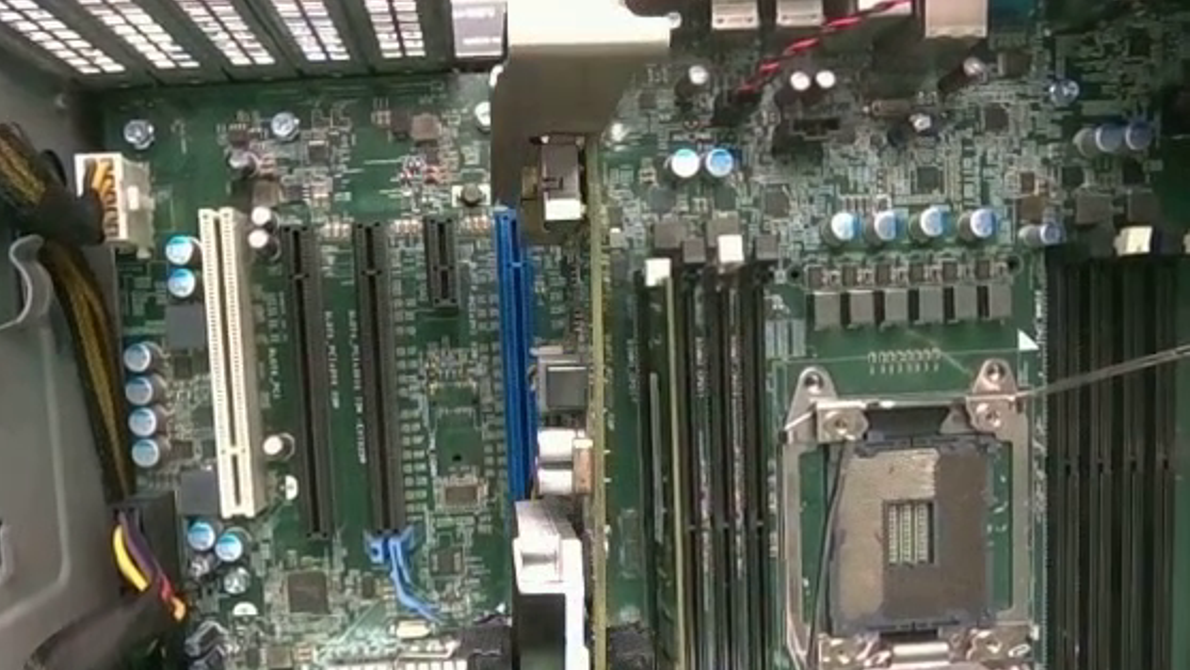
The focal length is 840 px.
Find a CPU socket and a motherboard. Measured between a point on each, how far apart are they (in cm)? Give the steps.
CPU socket: pixel (907, 585), depth ≈ 25.4 cm
Motherboard: pixel (851, 280), depth ≈ 24.8 cm
Difference in the image plane ≈ 9.4 cm
Depth difference = 25.4 - 24.8 = 0.6 cm
Total distance = √(difference in the image plane² + depth difference²) = √(9.4² + 0.6²) = 9.4 cm
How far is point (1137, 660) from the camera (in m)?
0.259
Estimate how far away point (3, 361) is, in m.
0.197
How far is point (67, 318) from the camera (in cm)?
22.7
